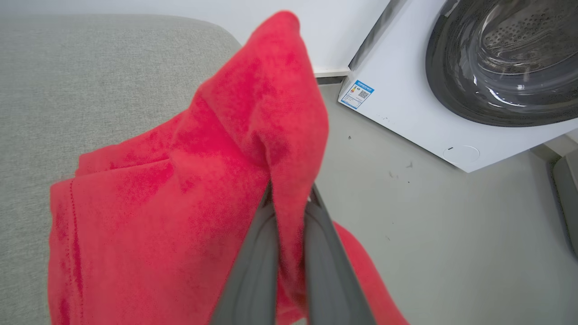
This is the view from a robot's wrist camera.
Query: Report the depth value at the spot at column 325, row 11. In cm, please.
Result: 61.9 centimeters.
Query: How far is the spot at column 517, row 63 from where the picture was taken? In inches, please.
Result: 19.4 inches.
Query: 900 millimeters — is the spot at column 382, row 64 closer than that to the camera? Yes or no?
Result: Yes.
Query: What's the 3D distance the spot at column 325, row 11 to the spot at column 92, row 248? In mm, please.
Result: 719 millimeters.
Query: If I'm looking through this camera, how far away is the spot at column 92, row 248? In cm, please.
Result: 15.4 centimeters.
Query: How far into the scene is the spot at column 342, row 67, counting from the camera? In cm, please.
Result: 84.7 centimeters.
